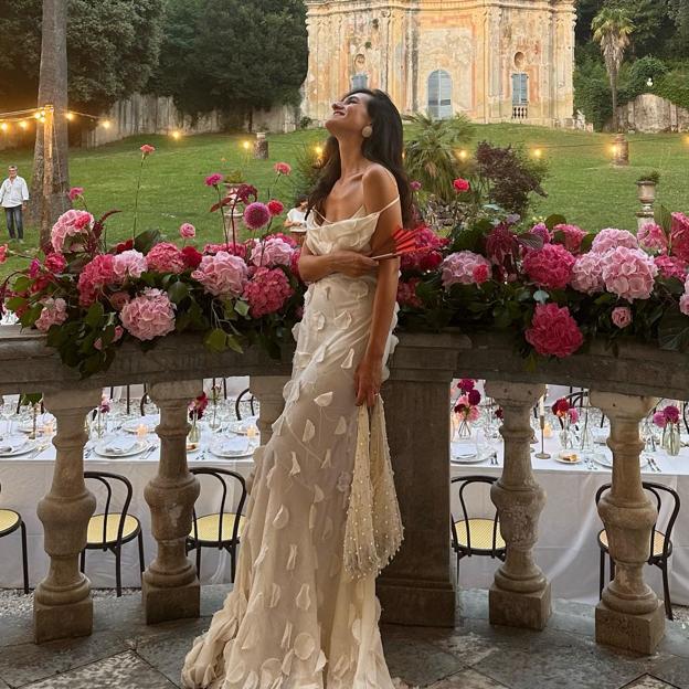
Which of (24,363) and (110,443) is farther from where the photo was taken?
(110,443)

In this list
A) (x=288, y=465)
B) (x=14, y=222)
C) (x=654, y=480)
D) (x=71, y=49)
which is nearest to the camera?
(x=288, y=465)

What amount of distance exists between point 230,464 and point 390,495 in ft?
8.73

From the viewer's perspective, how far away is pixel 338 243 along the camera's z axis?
2.09m

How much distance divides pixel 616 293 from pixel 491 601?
1040mm

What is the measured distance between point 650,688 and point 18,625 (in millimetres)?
1864

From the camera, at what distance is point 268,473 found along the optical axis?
2.08 m

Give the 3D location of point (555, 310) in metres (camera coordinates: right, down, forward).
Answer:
(0.58, -0.09, 2.22)

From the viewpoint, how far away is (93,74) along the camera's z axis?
92.0 ft

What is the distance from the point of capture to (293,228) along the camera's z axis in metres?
4.93

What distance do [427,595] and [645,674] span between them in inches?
25.7

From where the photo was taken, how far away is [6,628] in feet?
8.27

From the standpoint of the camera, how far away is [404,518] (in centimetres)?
254

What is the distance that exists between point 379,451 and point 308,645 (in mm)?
524

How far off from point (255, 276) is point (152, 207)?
20670mm

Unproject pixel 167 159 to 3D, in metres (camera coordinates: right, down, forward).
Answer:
(-5.99, -6.26, 27.45)

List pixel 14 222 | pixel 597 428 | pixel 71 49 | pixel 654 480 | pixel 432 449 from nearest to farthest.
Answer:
pixel 432 449, pixel 654 480, pixel 597 428, pixel 14 222, pixel 71 49

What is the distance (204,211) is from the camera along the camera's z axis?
69.6ft

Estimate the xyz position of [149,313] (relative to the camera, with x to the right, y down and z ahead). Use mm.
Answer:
(-541, -87, 2252)

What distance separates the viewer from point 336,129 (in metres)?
2.09

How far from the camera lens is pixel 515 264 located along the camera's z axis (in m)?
2.38

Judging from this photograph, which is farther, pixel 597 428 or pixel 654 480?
pixel 597 428

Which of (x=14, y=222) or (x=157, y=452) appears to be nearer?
(x=157, y=452)
